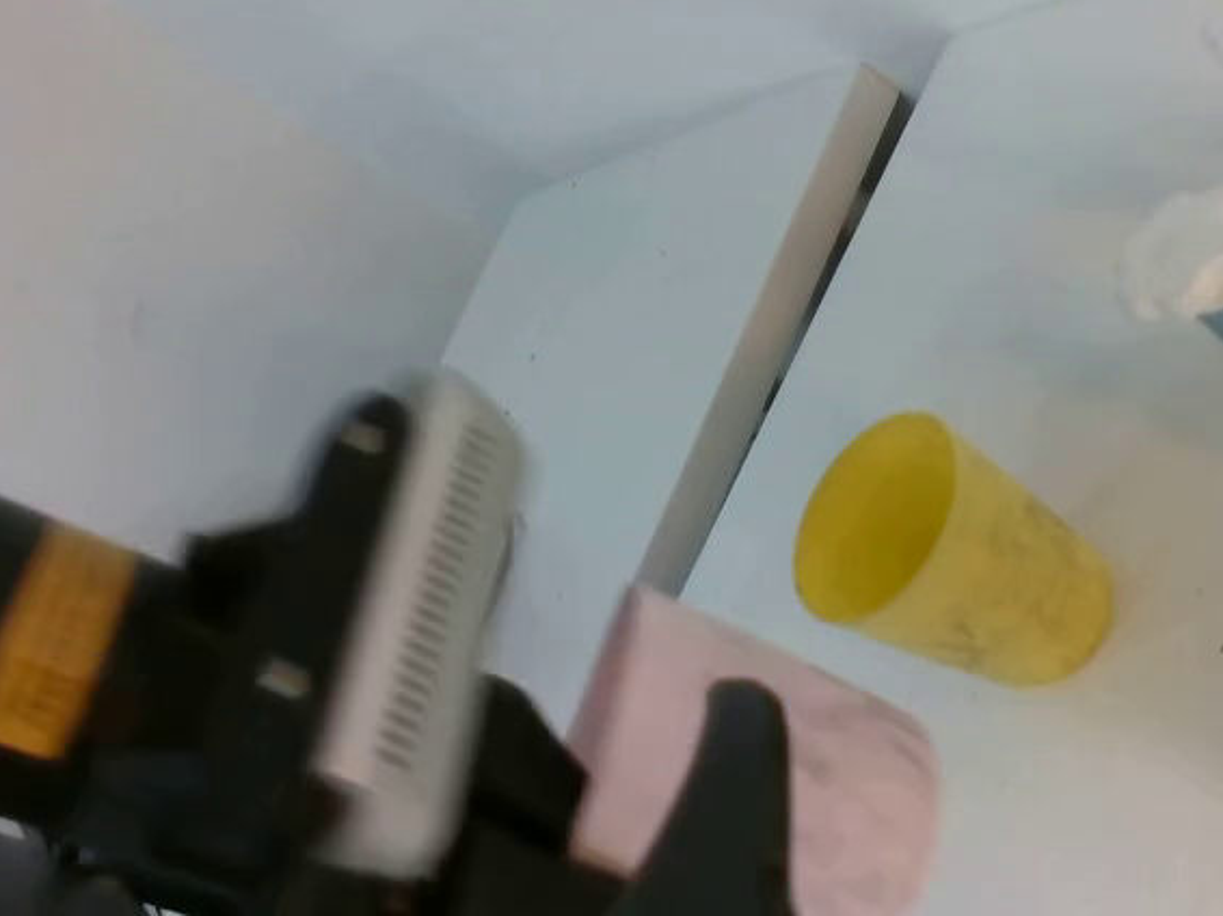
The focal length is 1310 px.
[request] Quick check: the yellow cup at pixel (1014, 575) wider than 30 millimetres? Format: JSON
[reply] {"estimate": true}
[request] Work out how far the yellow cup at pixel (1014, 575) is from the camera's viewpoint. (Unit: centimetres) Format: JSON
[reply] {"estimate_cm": 41.8}
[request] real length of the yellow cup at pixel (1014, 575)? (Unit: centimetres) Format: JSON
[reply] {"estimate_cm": 10.6}
